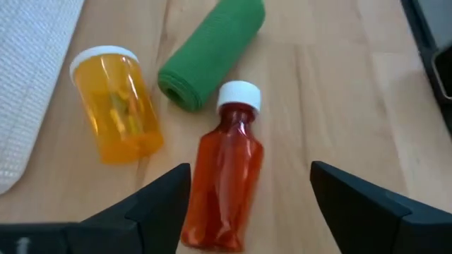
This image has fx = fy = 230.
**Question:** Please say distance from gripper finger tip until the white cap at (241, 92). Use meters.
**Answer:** 0.060 m

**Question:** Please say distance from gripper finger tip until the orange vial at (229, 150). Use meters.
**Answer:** 0.022 m

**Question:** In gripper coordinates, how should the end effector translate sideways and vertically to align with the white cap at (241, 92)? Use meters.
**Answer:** left 0.002 m, then up 0.027 m

